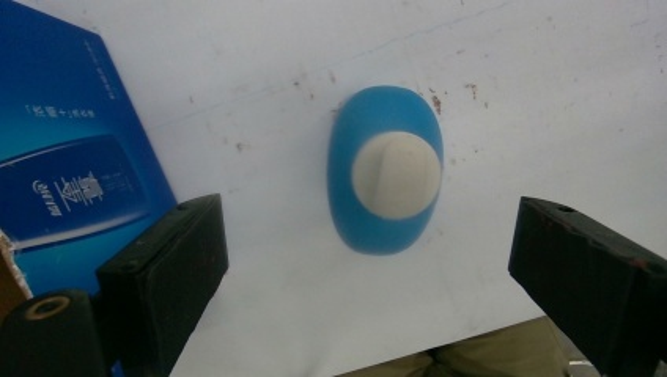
Looking at this photo, what's the depth of the point at (412,62)? I need it in centimetres.
Answer: Maybe 30.0 cm.
Looking at this photo, what's the depth of the bottle near (384,168)? I need it in centimetres.
Answer: Maybe 12.2 cm.
Looking at this photo, what's the depth of the point at (290,230)? I need it in centimetres.
Answer: Maybe 33.2 cm.
Looking at this photo, what's the depth of the point at (581,110)? I need it in centimetres.
Answer: Maybe 31.8 cm.
